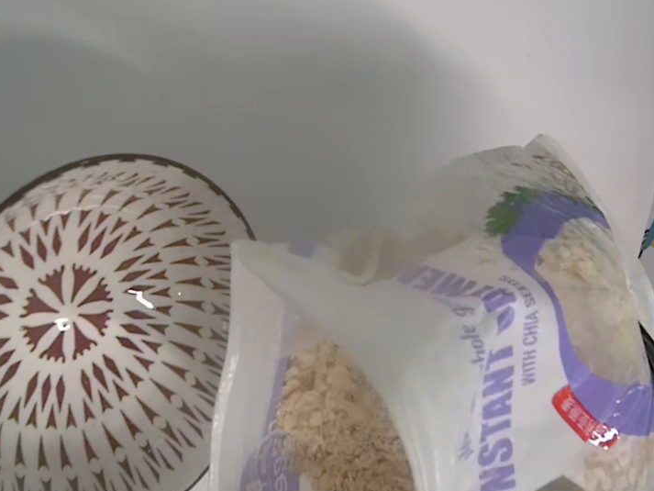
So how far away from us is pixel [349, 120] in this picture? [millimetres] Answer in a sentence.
The depth of pixel [349, 120] is 321 millimetres.
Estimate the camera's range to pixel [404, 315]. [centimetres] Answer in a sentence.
Measured from the camera, pixel [404, 315] is 16.0 centimetres away.
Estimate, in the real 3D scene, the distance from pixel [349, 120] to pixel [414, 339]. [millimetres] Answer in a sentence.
From pixel [349, 120] to pixel [414, 339] it is 187 millimetres.
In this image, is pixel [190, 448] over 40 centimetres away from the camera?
no
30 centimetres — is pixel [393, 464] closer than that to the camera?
yes
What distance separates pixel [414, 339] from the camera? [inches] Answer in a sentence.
From where the picture was taken, pixel [414, 339] is about 6.1 inches away.
